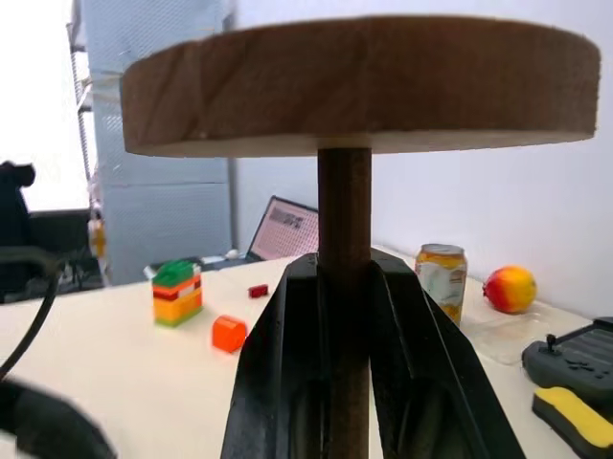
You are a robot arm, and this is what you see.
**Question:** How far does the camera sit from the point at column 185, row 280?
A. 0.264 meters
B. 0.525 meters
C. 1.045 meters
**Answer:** B. 0.525 meters

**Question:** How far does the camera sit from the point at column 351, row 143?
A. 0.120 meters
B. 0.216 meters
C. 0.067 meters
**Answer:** C. 0.067 meters

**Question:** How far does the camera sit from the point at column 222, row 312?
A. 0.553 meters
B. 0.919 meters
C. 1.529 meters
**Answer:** A. 0.553 meters

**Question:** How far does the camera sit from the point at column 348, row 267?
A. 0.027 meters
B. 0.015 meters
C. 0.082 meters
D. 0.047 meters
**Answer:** C. 0.082 meters

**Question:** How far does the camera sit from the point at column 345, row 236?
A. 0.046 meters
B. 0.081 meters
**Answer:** B. 0.081 meters

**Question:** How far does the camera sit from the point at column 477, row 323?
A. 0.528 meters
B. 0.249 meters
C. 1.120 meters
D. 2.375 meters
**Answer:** A. 0.528 meters

